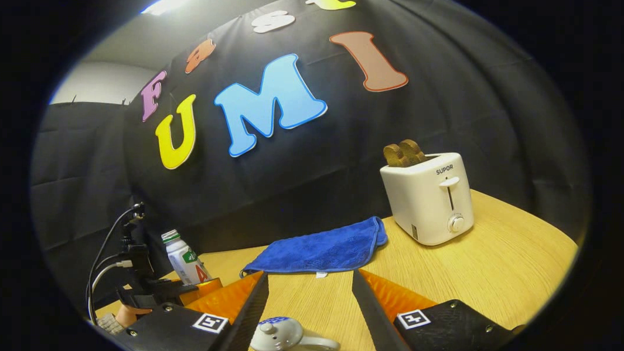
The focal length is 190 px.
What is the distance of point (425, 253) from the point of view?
10.27 inches

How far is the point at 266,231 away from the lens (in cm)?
60.6

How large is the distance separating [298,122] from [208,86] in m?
0.45

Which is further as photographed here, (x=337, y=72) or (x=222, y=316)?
(x=337, y=72)

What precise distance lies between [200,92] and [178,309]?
2.718 ft

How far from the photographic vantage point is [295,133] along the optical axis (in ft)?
1.81

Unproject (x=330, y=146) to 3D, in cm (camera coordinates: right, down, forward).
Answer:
(5.3, -9.6, 53.7)

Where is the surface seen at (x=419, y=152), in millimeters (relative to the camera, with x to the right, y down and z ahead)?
(230, -62, 352)

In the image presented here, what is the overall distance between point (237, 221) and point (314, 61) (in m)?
0.71

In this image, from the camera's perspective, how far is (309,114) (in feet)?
1.76

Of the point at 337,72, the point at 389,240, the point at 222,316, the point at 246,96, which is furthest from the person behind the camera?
the point at 246,96

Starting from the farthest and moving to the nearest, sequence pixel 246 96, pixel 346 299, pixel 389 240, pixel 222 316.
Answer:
pixel 246 96 → pixel 389 240 → pixel 346 299 → pixel 222 316

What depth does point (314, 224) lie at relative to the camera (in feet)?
1.87

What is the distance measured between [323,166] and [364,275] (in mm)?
443

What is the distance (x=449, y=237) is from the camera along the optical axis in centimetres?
24.6

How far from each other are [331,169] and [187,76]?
83.3cm

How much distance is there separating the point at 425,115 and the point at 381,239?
435mm

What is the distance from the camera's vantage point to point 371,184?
1.712ft

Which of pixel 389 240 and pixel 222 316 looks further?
pixel 389 240

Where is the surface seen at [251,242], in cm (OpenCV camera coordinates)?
(-22.7, 28.0, 62.6)

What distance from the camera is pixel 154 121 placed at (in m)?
0.66

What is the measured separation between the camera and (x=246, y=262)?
1.630 ft

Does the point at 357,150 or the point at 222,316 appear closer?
the point at 222,316
